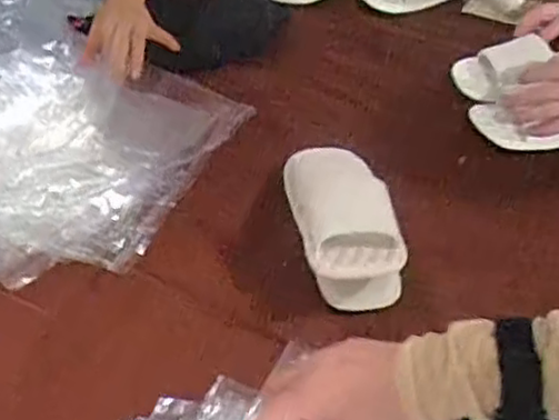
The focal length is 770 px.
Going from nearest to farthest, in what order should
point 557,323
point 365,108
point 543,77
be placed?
point 557,323
point 543,77
point 365,108

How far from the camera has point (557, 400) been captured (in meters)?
0.45

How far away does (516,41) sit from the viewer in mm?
1020

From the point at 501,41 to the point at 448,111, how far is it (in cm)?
12.9

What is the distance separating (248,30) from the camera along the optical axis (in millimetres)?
1105

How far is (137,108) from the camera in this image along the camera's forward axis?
39.47 inches

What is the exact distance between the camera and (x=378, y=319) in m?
0.77

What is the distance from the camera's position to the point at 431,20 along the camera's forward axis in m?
1.16

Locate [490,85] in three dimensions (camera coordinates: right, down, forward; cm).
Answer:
(26.5, -15.8, 98.4)

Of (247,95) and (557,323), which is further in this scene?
(247,95)

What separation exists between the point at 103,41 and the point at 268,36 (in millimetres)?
250

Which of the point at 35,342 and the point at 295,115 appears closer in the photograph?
the point at 35,342

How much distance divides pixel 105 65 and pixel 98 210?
0.741ft

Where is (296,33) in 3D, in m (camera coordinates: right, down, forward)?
(0.024, -0.253, 1.103)

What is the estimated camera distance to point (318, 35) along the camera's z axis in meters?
1.12

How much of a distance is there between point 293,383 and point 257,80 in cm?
62.0

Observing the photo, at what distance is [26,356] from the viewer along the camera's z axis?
756mm

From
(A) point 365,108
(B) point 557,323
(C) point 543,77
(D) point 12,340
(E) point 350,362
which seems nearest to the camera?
(B) point 557,323

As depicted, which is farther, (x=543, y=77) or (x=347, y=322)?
(x=543, y=77)

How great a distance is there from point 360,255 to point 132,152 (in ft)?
1.00

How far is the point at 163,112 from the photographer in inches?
39.20

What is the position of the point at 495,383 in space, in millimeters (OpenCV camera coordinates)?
(124, 100, 459)

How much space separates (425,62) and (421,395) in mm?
679
